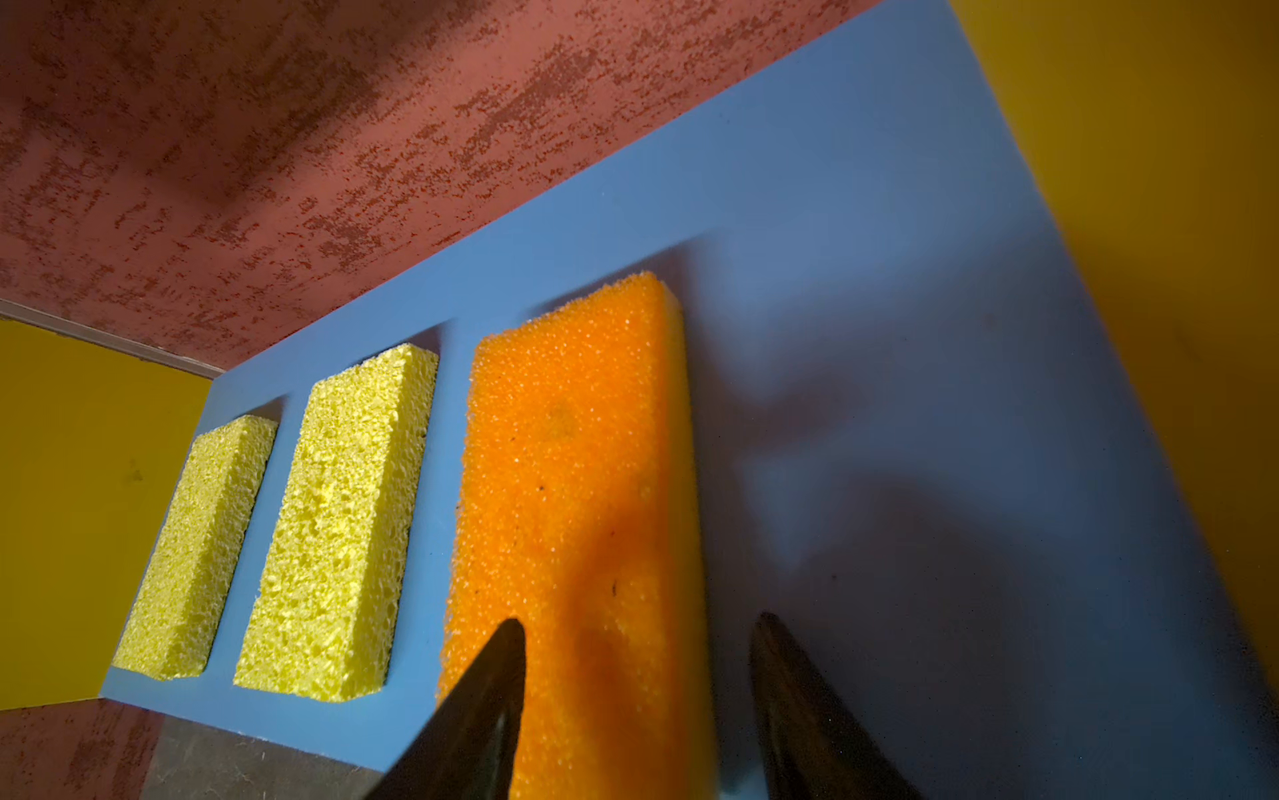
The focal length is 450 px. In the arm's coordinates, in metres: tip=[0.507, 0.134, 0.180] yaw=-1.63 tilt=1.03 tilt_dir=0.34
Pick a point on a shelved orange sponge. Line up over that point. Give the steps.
Shelved orange sponge: pixel (579, 543)
Where the gripper would land: (625, 645)
Error right in the picture ≈ -0.013 m
Error up in the picture ≈ 0.020 m
Picture right, in the arm's axes = (cos(yaw), sin(yaw)) = (cos(-1.63), sin(-1.63)) = (-0.059, -0.998)
Picture up, in the arm's axes = (-sin(yaw), cos(yaw)) = (0.998, -0.059)
Move = error right × picture right + error up × picture up = -0.013 × (-0.059, -0.998) + 0.020 × (0.998, -0.059) = (0.021, 0.012) m
Target = tip + move = (0.507, 0.134) + (0.021, 0.012) = (0.528, 0.146) m
Length of the move = √(0.021² + 0.012²) = 0.024 m
Lined up before moving (within 0.02 m)? 0.024 ≥ 0.02, so no
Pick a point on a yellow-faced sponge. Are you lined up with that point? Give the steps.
Yellow-faced sponge: pixel (322, 623)
Where the gripper would land: (625, 645)
Error right in the picture ≈ -0.127 m
Error up in the picture ≈ 0.003 m
Picture right, in the arm's axes = (cos(yaw), sin(yaw)) = (cos(-1.63), sin(-1.63)) = (-0.059, -0.998)
Picture up, in the arm's axes = (-sin(yaw), cos(yaw)) = (0.998, -0.059)
Move = error right × picture right + error up × picture up = -0.127 × (-0.059, -0.998) + 0.003 × (0.998, -0.059) = (0.010, 0.127) m
Target = tip + move = (0.507, 0.134) + (0.010, 0.127) = (0.517, 0.261) m
Length of the move = √(0.010² + 0.127²) = 0.127 m
Lined up (within 0.02 m)? 0.127 ≥ 0.02, so no
